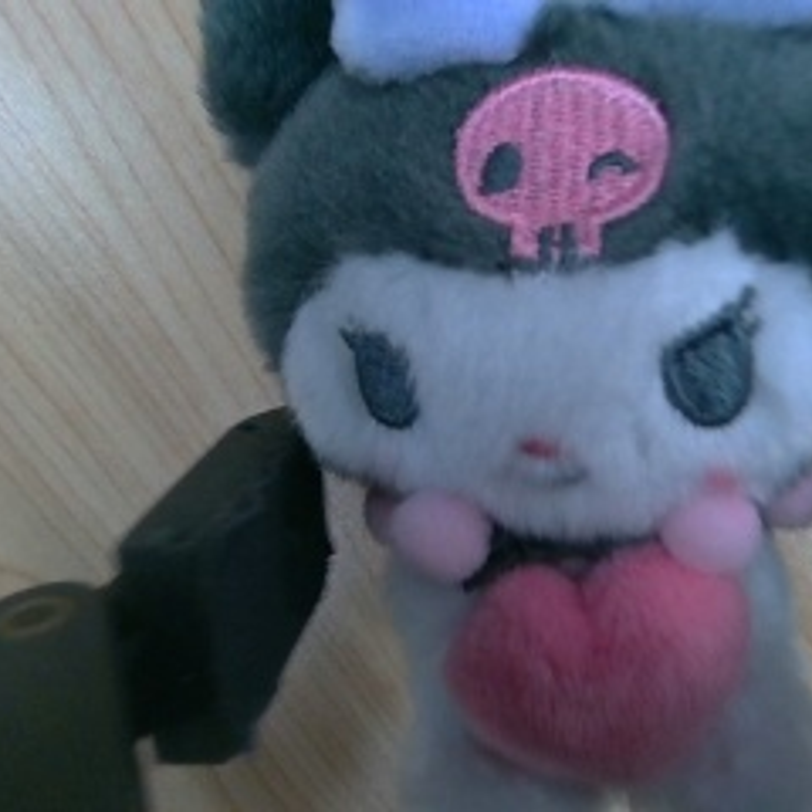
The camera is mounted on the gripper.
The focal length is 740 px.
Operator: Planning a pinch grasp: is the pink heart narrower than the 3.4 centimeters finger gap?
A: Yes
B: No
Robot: A
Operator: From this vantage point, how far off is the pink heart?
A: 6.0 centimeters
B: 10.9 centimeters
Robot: A
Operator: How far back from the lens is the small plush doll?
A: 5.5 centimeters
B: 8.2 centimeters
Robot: A
